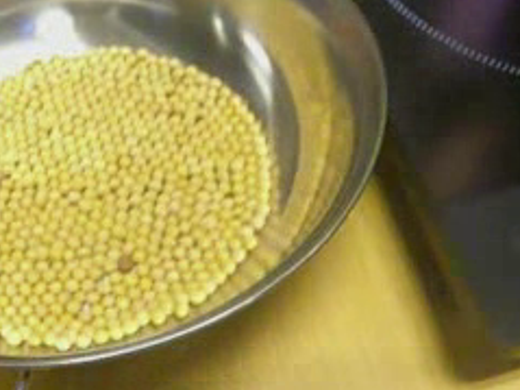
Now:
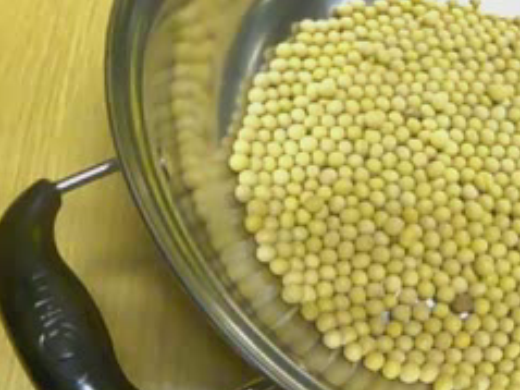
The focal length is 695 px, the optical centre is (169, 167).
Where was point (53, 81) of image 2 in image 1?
out of view
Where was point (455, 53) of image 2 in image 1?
[52, 95]
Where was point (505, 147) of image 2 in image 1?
[76, 161]
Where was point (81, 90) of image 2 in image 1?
out of view
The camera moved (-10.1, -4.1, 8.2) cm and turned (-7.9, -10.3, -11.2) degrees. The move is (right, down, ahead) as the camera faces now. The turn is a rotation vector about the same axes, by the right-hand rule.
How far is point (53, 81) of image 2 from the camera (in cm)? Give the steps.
Match in image 1: out of view, so can't triangulate
Estimated depth ≈ 26.3 cm
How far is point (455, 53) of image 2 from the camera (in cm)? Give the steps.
Match in image 1: (52, 95)
Lens distortion: too large to triangulate
Estimated depth ≈ 25.0 cm
